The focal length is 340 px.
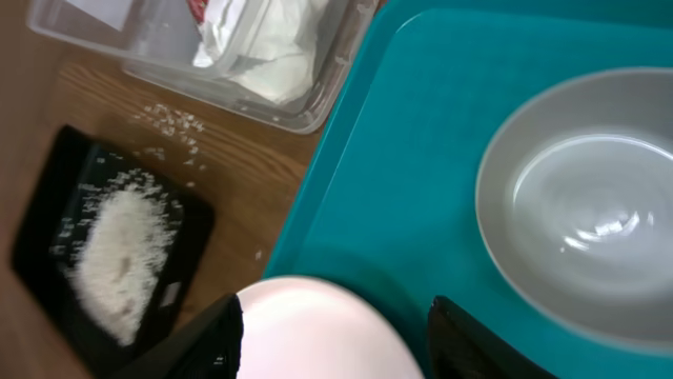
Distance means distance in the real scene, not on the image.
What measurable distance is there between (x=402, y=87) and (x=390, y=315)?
0.539ft

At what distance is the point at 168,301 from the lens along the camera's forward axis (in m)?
0.302

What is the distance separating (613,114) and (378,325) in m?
0.175

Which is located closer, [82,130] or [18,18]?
[82,130]

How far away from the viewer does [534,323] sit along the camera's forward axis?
192mm

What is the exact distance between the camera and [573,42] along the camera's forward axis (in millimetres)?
210

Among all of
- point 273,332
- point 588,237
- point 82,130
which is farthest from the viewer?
point 82,130

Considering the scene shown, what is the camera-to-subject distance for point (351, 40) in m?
0.280

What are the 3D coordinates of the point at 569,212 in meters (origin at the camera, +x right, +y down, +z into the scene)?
(0.134, 0.014, 0.192)

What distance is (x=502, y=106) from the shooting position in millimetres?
222

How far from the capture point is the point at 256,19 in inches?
8.20

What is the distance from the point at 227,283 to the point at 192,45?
0.260m

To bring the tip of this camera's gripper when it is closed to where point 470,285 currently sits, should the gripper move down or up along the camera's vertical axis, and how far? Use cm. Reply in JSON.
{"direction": "down", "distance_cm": 2.6}

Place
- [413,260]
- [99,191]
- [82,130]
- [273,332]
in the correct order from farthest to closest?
[82,130] → [99,191] → [273,332] → [413,260]

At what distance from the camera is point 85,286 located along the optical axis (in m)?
0.391

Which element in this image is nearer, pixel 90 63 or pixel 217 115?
pixel 217 115

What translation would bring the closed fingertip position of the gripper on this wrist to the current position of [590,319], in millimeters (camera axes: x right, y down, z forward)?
(126, 29, 71)

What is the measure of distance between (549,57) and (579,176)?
80 millimetres

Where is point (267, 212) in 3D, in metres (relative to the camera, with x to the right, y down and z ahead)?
(-0.057, 0.021, 0.295)

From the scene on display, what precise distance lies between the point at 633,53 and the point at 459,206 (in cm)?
13.1

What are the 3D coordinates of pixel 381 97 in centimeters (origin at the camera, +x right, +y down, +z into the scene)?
(3.7, -7.0, 26.5)

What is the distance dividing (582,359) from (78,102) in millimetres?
625

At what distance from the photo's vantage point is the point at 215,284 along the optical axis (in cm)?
30.6

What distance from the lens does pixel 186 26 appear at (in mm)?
387

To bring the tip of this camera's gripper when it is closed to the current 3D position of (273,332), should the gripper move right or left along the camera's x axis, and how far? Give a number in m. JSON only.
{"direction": "left", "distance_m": 0.044}

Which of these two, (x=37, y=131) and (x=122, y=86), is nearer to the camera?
(x=122, y=86)

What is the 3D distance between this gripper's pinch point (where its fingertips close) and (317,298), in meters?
0.145
